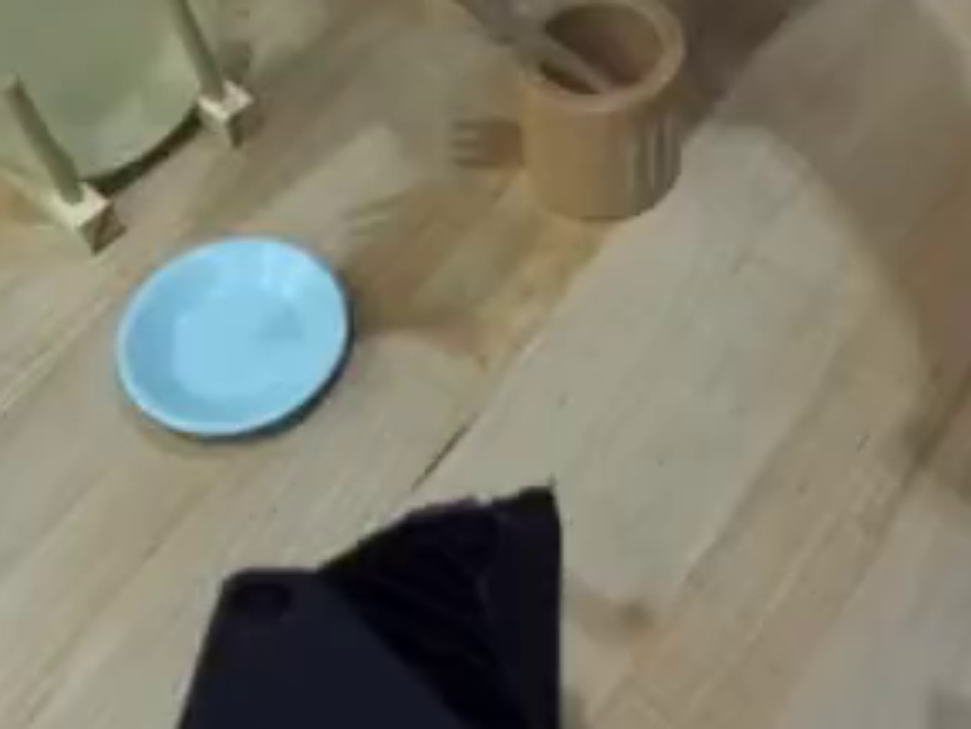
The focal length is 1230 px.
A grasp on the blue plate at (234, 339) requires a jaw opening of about 8.1 centimeters.
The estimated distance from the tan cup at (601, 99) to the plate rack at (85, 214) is 19.0 centimeters.
